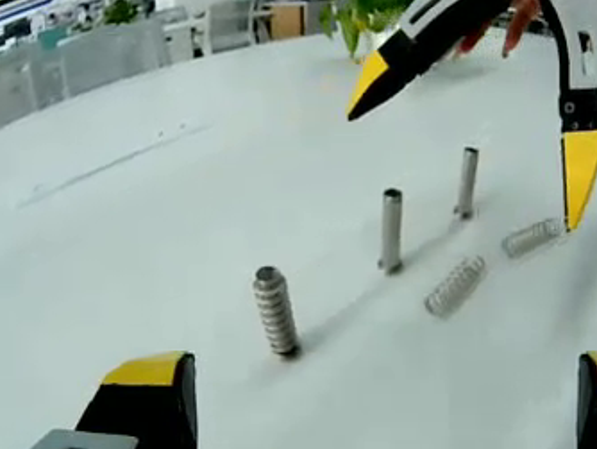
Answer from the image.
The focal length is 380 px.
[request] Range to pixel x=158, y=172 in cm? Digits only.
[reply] 40.4
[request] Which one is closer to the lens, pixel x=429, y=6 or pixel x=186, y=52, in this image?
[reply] pixel x=429, y=6
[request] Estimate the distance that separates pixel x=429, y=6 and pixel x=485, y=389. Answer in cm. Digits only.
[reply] 22.0
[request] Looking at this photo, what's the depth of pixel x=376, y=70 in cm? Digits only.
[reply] 22.0
